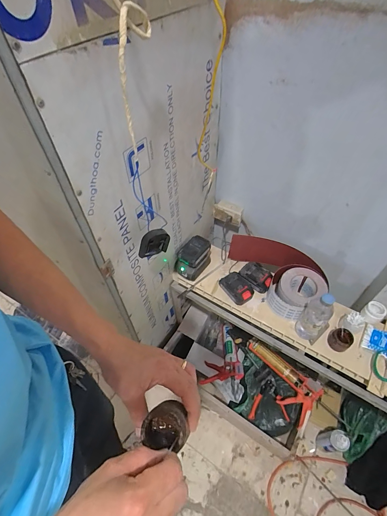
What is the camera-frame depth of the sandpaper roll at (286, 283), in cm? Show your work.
Edge pixels: (234, 234), (300, 314)
Actual span across the line of sight ≈ 36.9 cm
Apparent span = √((300 − 234)² + (314 − 234)²) = 104 px
Focal length ≈ 270 px
Distance = focal length × actual span / apparent span = 270 × 36.9 / 104 = 95.8 cm
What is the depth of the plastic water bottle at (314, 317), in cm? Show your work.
Edge pixels: (330, 294), (302, 338)
Actual span across the line of sight ≈ 15.2 cm
Apparent span = √((330 − 302)² + (338 − 294)²) = 52 px
Distance = focal length × actual span / apparent span = 270 × 15.2 / 52 = 78.9 cm
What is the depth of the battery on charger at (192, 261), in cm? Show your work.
Edge pixels: (208, 240), (179, 274)
Actual span across the line of sight ≈ 16.6 cm
Apparent span = √((208 − 179)² + (274 − 240)²) = 45 px
Distance = focal length × actual span / apparent span = 270 × 16.6 / 45 = 99.6 cm
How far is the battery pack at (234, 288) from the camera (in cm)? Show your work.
Edge pixels: (225, 275), (248, 301)
Actual span across the line of sight ≈ 12.0 cm
Apparent span = √((248 − 225)² + (301 − 275)²) = 35 px
Distance = focal length × actual span / apparent span = 270 × 12.0 / 35 = 92.6 cm
